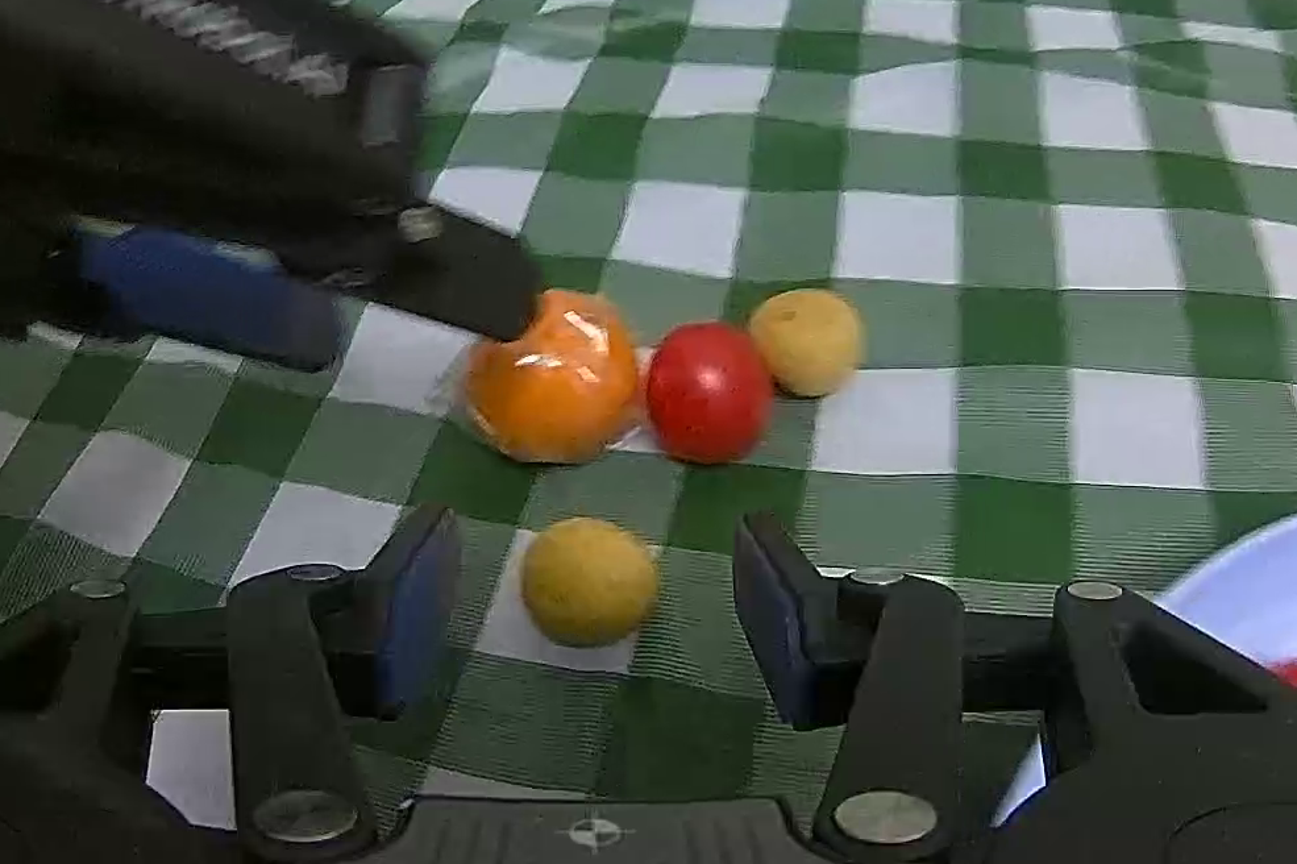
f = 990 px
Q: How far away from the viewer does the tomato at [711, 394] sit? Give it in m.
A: Approximately 0.212 meters.
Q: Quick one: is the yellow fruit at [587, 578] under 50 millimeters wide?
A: Yes
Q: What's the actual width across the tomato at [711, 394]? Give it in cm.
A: Just about 2.8 centimeters.
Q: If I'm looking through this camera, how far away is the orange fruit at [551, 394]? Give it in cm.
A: It's roughly 21.0 centimeters from the lens.
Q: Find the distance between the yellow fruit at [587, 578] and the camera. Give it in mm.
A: Around 184 millimeters.
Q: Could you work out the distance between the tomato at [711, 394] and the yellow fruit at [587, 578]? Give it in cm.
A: Roughly 5.1 centimeters in a straight line.
